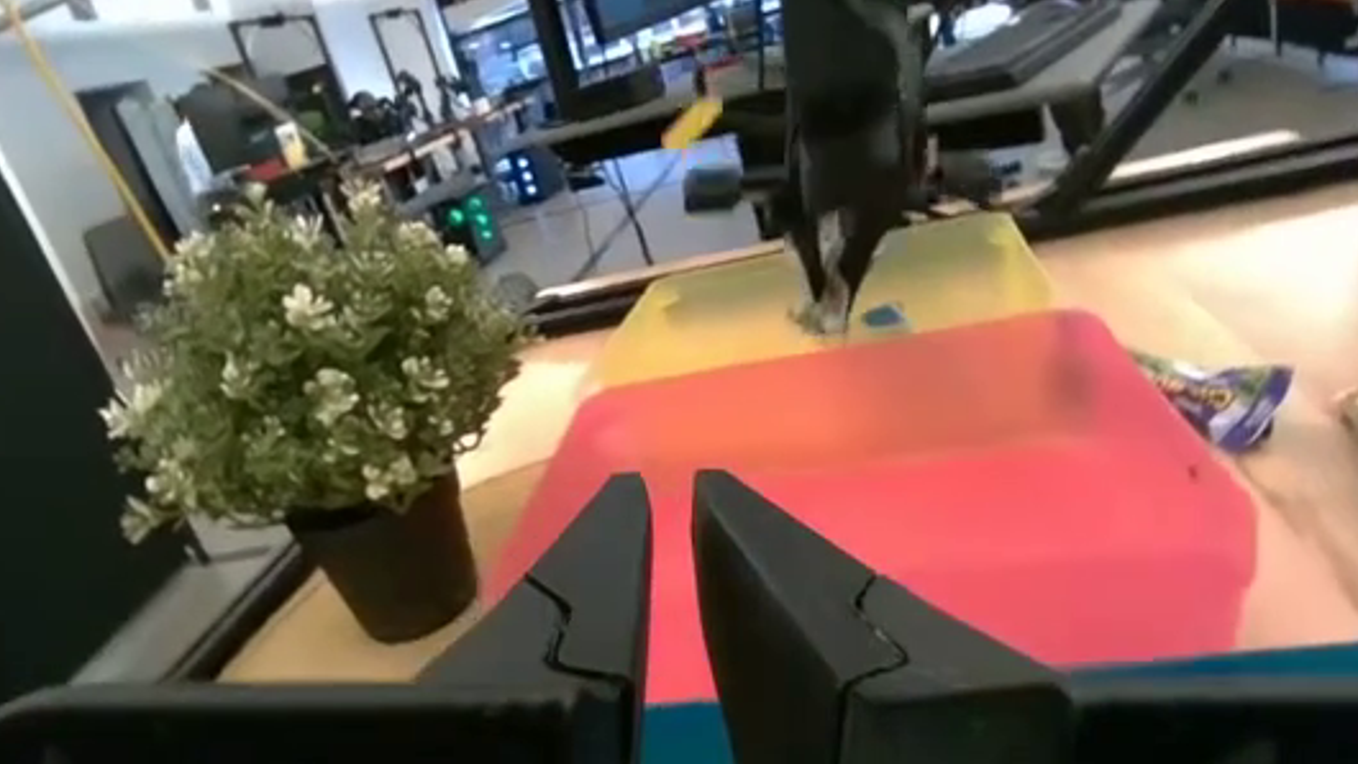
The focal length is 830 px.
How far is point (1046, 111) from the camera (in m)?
0.931
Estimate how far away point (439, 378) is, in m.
0.357
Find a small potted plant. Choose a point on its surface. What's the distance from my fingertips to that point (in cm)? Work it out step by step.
Where the fingertips would meet: at (662, 498), depth ≈ 11.0 cm
Small potted plant: at (298, 411), depth ≈ 35.2 cm
Forward = object depth − fingertip depth = 35.2 − 11.0 = 24.2 cm
Right of the fingertips ≈ -13.2 cm
Down from the fingertips ≈ 0.6 cm
Straight-line distance = √(forward² + right² + down²) = √(24.2² + (-13.2)² + 0.6²) = 27.6 cm
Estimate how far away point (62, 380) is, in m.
2.571
